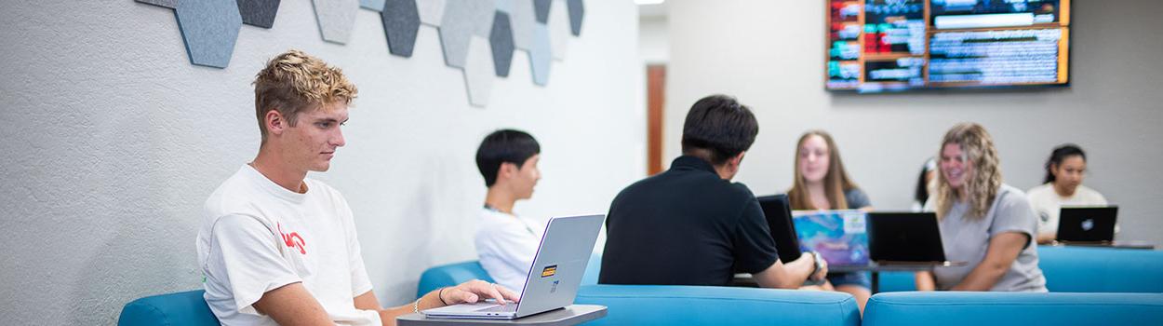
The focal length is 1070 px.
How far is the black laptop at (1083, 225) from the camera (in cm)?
487.5
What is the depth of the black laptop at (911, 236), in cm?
381.2
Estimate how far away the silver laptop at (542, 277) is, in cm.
216.0
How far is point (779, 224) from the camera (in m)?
3.166
